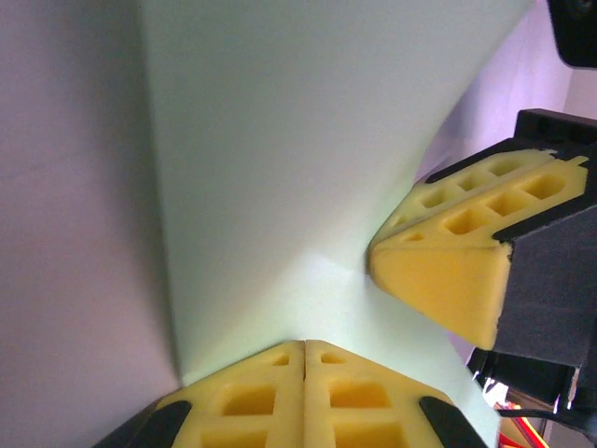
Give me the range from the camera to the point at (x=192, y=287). 2.6 inches
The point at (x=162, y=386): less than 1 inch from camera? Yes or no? no
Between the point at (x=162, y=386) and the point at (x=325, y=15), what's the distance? 3.1 inches
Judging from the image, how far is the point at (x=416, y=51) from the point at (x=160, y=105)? 3.4 inches
